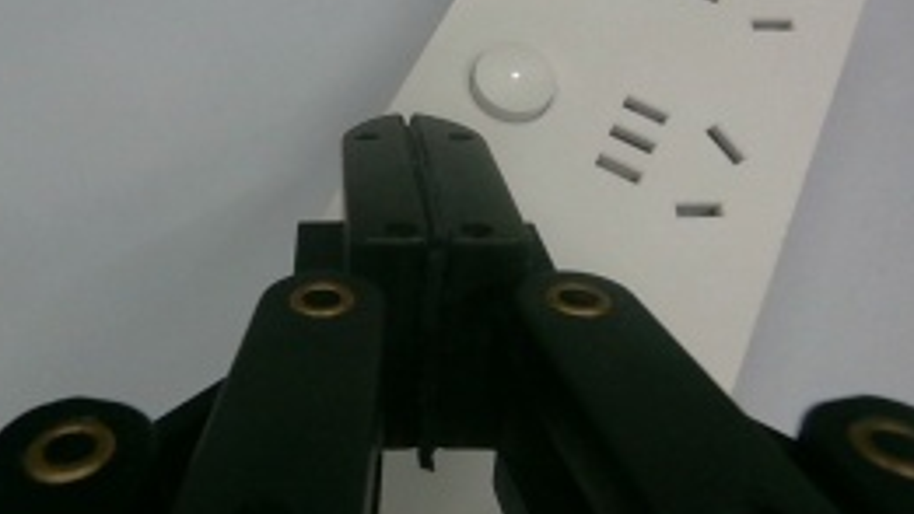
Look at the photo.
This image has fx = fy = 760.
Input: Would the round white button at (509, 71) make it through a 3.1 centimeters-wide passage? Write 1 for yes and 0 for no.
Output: 1
